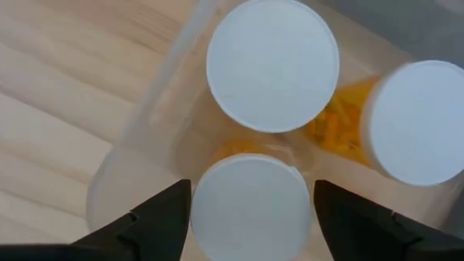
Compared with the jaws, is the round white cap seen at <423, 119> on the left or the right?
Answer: right
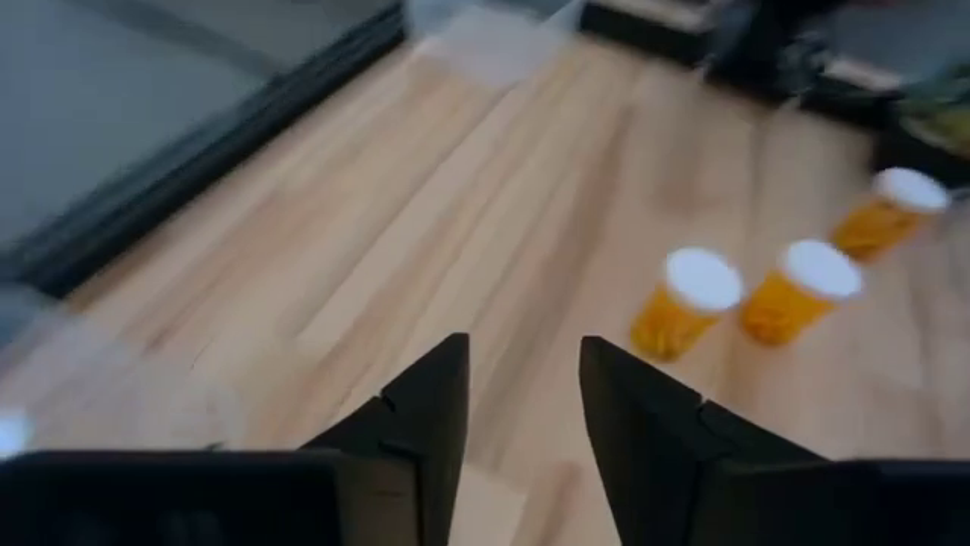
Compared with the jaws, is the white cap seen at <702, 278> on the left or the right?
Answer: right
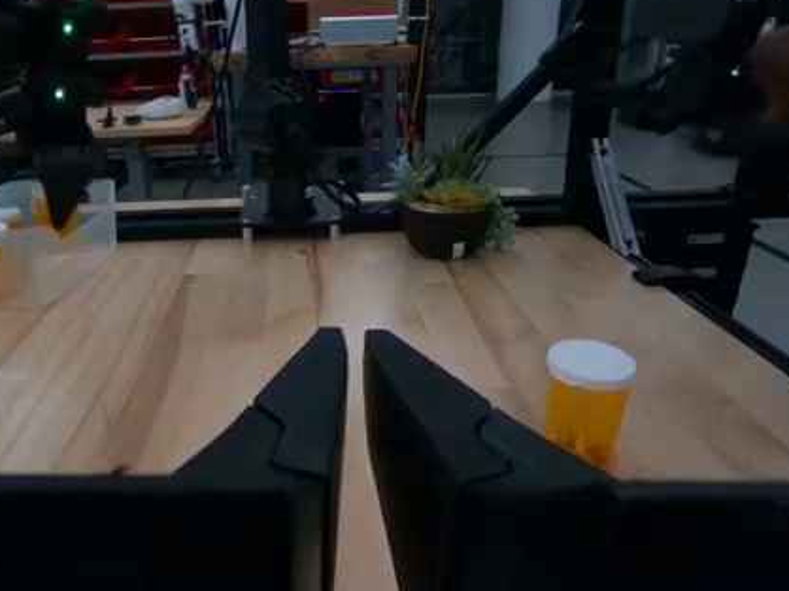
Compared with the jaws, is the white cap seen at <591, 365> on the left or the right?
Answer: right
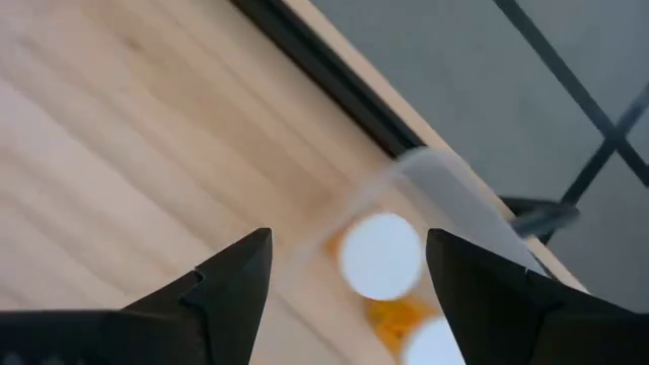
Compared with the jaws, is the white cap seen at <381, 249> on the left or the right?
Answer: right
